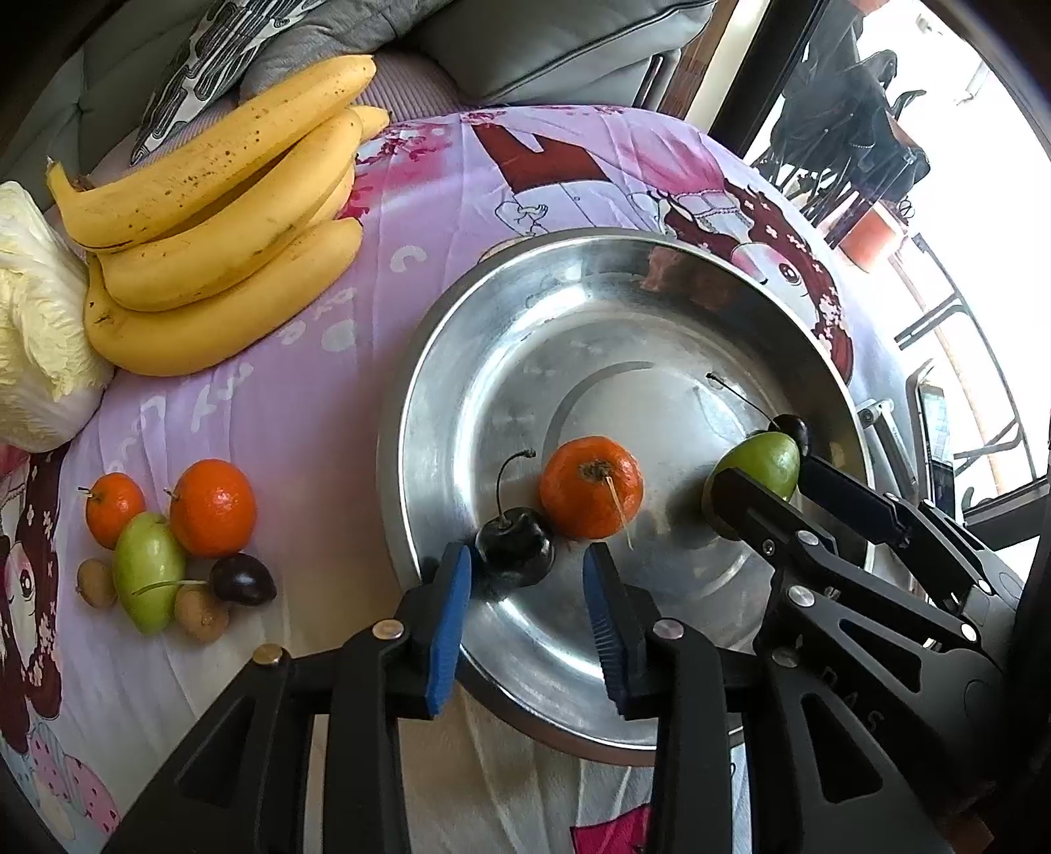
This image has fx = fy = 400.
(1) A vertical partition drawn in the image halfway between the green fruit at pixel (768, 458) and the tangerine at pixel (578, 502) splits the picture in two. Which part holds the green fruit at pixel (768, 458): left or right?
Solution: Right
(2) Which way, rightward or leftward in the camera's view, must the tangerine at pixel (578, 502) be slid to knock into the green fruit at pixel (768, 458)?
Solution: Rightward
